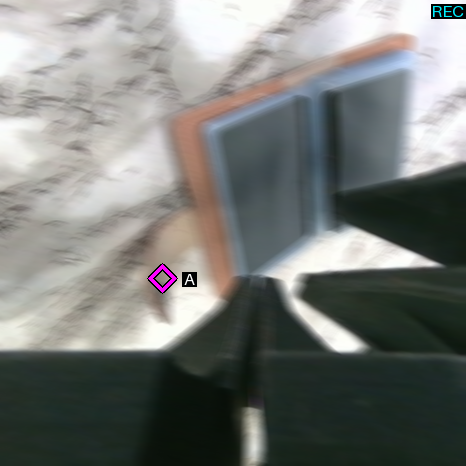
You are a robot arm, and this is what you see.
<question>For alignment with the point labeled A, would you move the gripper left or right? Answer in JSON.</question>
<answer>{"result": "left"}</answer>
